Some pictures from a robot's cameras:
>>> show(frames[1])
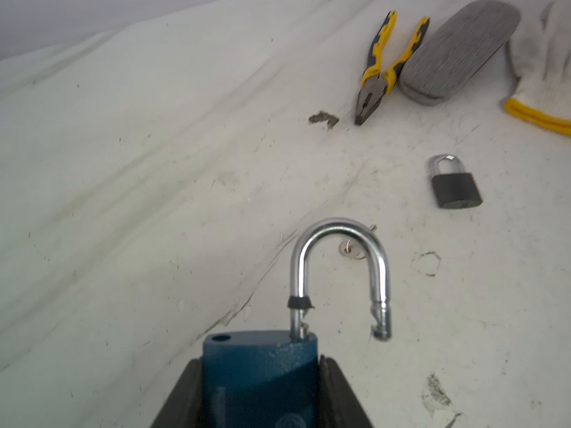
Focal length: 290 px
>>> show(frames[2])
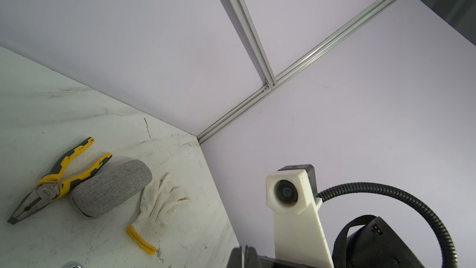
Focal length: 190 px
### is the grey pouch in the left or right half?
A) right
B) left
B)

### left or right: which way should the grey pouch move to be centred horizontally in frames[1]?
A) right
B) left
B)

